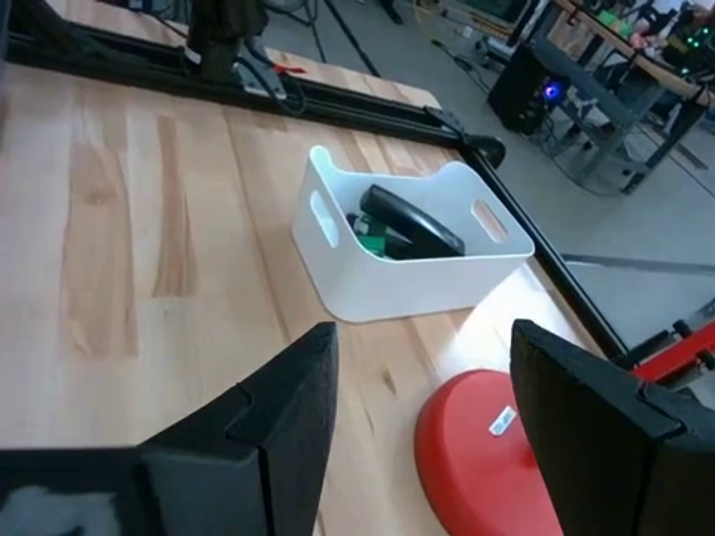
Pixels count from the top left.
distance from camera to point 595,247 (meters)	2.7
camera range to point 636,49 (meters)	3.0
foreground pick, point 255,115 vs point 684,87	point 255,115
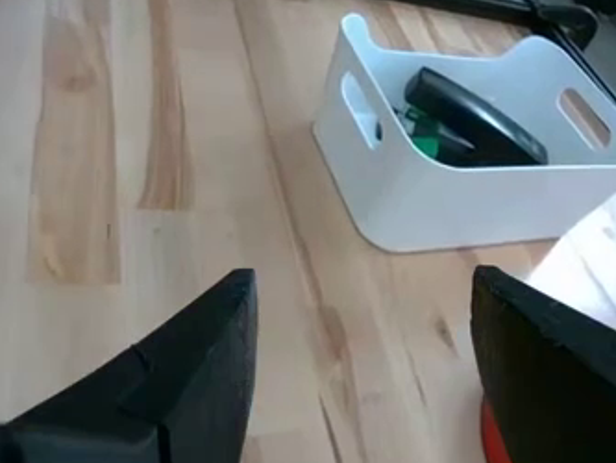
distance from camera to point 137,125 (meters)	0.4
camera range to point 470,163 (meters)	0.4
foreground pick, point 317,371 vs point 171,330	point 171,330
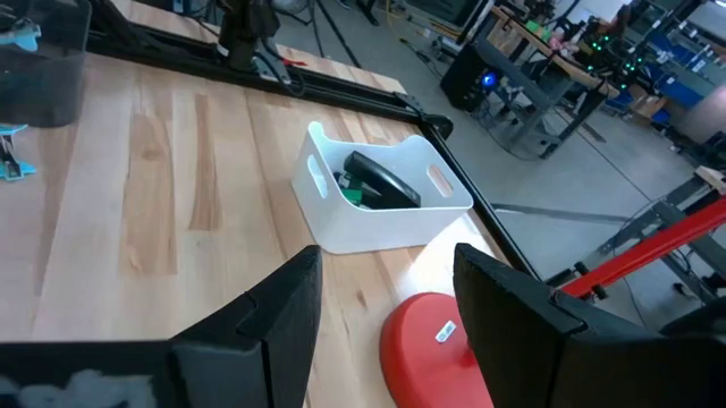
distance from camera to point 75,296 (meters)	0.3
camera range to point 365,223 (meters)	0.4
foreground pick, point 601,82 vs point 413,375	point 413,375
